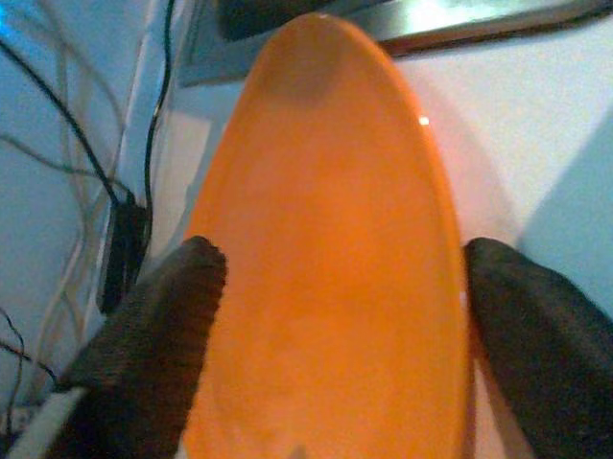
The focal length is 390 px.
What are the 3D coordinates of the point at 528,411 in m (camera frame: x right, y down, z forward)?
(0.042, 0.035, 0.072)

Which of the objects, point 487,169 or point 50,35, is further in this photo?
point 50,35

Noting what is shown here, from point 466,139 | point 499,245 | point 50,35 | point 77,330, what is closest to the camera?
point 499,245

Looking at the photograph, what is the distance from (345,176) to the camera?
0.476 ft

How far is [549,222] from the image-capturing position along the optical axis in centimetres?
9.3

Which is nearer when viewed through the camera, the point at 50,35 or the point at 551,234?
the point at 551,234

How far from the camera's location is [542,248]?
0.09m

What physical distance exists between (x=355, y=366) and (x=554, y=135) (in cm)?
9.0

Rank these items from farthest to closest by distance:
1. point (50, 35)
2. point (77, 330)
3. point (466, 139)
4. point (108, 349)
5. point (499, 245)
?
1. point (77, 330)
2. point (50, 35)
3. point (466, 139)
4. point (499, 245)
5. point (108, 349)

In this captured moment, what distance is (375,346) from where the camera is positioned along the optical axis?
0.399 ft

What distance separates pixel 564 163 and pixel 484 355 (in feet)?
0.17

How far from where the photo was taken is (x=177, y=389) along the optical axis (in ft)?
0.24

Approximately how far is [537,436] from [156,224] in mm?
383

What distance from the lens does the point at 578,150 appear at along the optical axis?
0.298ft

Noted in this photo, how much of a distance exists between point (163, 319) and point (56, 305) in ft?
1.68

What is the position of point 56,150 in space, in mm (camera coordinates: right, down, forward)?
(-278, -87, 429)

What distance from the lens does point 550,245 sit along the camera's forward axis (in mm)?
92

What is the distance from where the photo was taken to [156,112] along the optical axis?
17.52 inches

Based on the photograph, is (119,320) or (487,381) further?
(487,381)

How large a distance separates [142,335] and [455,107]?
103mm

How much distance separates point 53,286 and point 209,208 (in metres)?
0.35

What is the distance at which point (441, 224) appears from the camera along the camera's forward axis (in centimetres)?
9.7

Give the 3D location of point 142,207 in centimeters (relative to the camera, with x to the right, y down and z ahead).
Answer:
(-18.9, -2.5, 44.5)
